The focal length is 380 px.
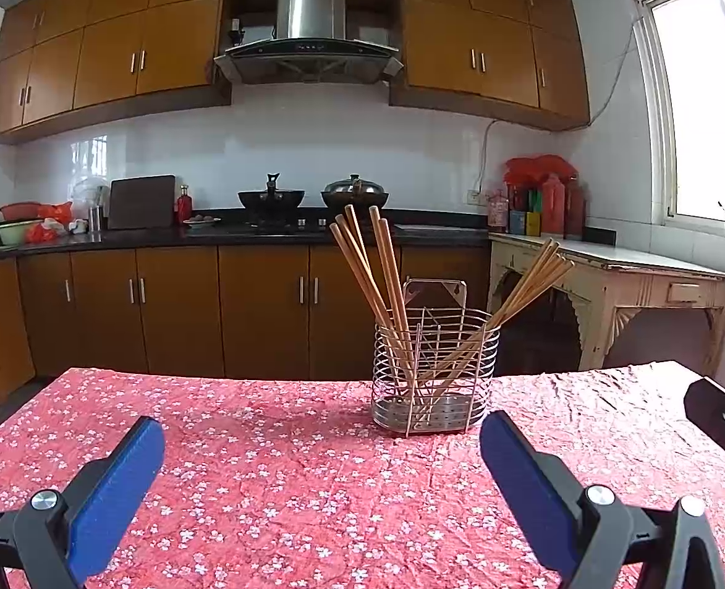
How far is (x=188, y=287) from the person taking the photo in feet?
4.930

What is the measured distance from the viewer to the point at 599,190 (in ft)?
5.884

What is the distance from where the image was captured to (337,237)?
0.357 m

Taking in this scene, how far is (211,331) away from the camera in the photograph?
1.560 metres

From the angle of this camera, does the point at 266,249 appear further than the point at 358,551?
Yes

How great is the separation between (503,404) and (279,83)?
2.026m

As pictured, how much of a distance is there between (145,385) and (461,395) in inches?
17.96

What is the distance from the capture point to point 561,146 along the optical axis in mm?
2110

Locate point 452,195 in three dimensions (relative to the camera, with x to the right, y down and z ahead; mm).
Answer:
(530, -576, 2143)

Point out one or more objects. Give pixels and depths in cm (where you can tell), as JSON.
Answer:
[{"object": "cream side table", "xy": [628, 283], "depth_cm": 84.5}, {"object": "red floral cloth", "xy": [275, 525], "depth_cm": 27.4}, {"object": "steel wire utensil holder", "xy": [434, 379]}]

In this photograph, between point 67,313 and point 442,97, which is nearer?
point 67,313

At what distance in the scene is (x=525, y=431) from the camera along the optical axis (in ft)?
1.429

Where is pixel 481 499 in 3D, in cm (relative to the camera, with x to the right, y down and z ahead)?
(11.9, 19.3, 31.6)

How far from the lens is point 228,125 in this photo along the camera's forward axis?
1.901m

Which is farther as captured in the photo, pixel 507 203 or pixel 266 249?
pixel 507 203

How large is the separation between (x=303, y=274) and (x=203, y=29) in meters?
1.334

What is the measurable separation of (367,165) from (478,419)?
1.823 meters

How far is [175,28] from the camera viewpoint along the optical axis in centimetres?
139.0
